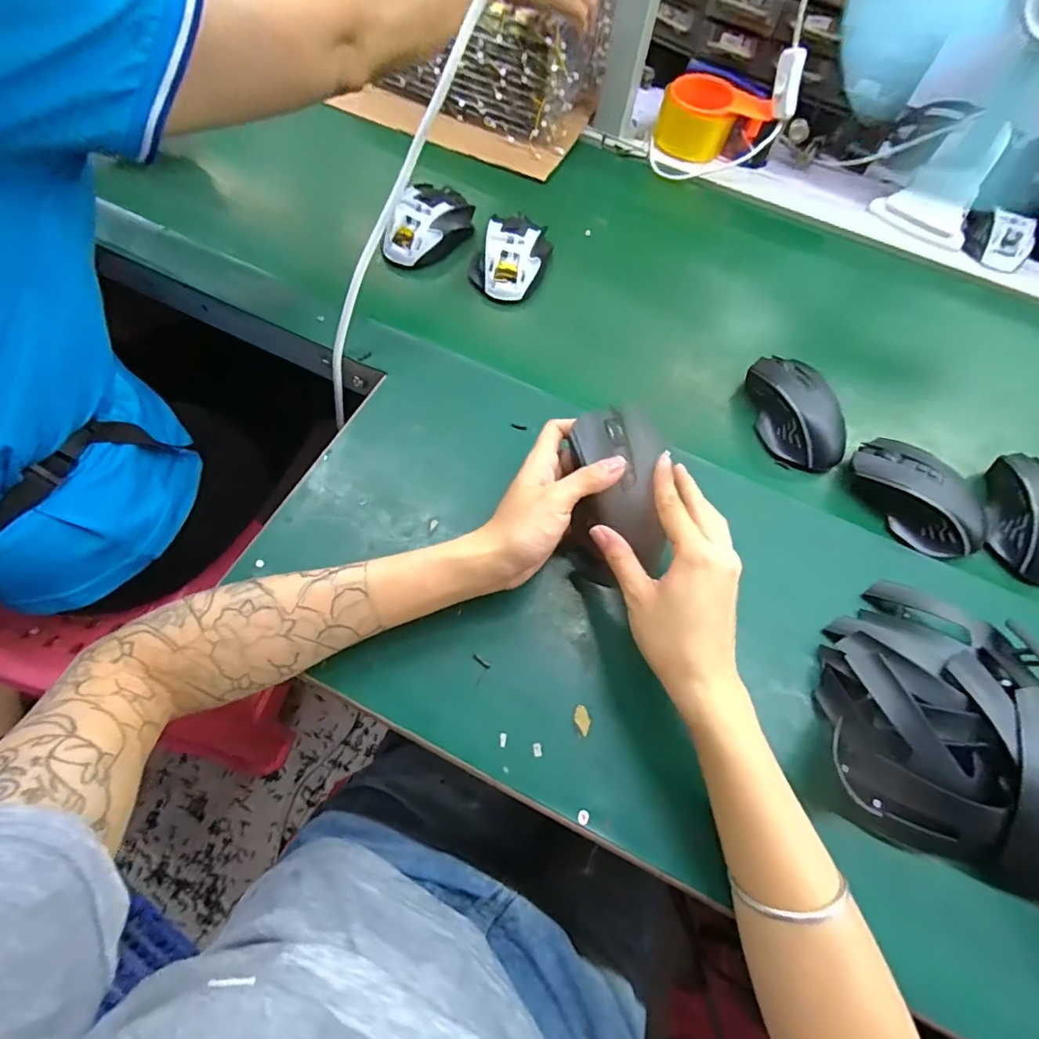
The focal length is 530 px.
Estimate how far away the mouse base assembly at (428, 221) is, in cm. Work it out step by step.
Endpoints: (385, 228), (474, 228)
Physical span: about 9.2 cm
Span in the image = 474 - 385 = 89 px
Depth = focal length * physical span / span in the image = 530 * 9.2 / 89 = 54.8 cm
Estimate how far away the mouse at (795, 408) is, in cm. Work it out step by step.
Endpoints: (795, 359), (795, 468)
Physical span: about 9.8 cm
Span in the image = 468 - 359 = 109 px
Depth = focal length * physical span / span in the image = 530 * 9.8 / 109 = 47.7 cm
